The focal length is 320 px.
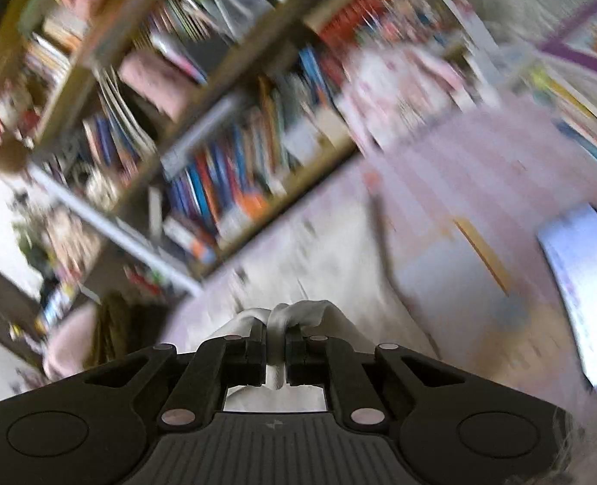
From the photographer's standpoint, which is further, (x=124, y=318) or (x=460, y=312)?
(x=124, y=318)

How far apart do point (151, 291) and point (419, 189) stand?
2.926 ft

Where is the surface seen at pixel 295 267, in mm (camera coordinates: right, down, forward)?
(-5, 41, 539)

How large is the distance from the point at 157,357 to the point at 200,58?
594 millimetres

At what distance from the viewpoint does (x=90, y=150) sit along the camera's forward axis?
64.8 cm

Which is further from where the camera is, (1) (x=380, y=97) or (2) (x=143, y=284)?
(2) (x=143, y=284)

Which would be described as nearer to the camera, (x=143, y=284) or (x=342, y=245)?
(x=342, y=245)

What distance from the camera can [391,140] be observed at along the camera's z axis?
1.689 ft

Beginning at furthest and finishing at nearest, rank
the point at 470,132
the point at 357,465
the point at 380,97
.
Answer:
the point at 380,97 > the point at 470,132 > the point at 357,465

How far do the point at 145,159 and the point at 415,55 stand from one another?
583 mm

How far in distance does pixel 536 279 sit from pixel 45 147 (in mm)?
960

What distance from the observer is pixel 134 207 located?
2.788 ft

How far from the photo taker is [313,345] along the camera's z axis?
9.7cm

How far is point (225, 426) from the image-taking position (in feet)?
0.172

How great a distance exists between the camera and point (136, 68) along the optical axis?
0.516 meters

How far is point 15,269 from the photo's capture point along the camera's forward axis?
49.54 inches

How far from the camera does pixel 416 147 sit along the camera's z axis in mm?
507

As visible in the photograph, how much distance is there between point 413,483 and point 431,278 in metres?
0.317

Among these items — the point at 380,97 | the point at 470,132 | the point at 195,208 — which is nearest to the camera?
the point at 470,132

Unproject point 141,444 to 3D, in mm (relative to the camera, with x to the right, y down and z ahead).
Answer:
(-27, 36, 44)

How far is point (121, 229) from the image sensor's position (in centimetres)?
74.6

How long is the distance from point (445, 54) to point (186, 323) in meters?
0.798

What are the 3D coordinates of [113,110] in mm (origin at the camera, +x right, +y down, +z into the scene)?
(-384, -283, 557)
